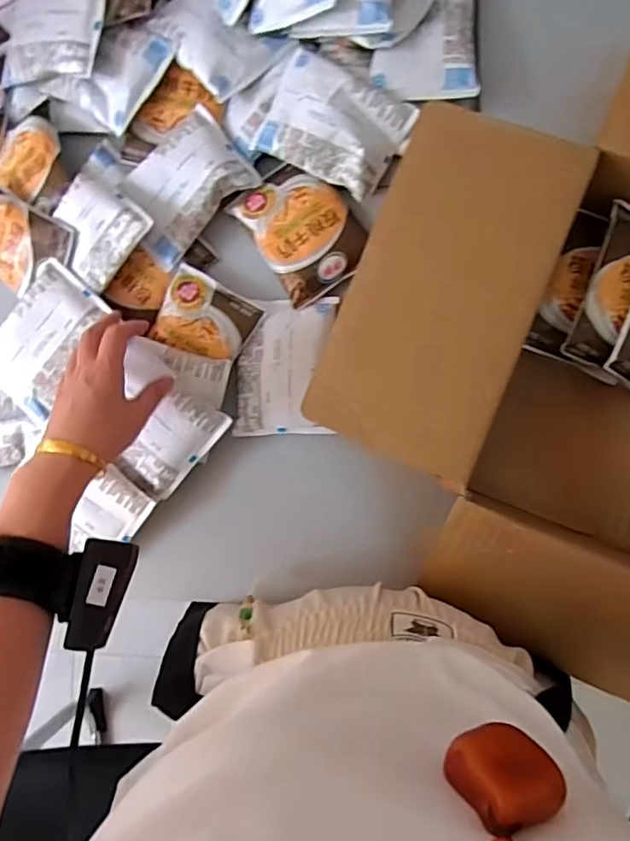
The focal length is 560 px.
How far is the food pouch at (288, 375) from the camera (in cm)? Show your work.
Endpoints: (284, 301), (284, 435)
True size ≈ 12.4 cm
Size in pixels = 435 - 301 = 134 px
Depth = focal length × true size / size in pixels = 560 × 12.4 / 134 = 51.8 cm
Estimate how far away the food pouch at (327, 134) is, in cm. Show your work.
Endpoints: (279, 81), (404, 145)
True size ≈ 12.8 cm
Size in pixels = √((404 - 279)² + (145 - 81)²) = 140 px
Depth = focal length × true size / size in pixels = 560 × 12.8 / 140 = 51.2 cm
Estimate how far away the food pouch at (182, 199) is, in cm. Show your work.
Endpoints: (142, 247), (239, 153)
True size ≈ 12.7 cm
Size in pixels = √((239 - 142)² + (247 - 153)²) = 135 px
Depth = focal length × true size / size in pixels = 560 × 12.7 / 135 = 52.7 cm
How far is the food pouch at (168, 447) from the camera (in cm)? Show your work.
Endpoints: (210, 408), (140, 489)
True size ≈ 9.7 cm
Size in pixels = √((210 - 140)² + (489 - 408)²) = 107 px
Depth = focal length × true size / size in pixels = 560 × 9.7 / 107 = 50.8 cm
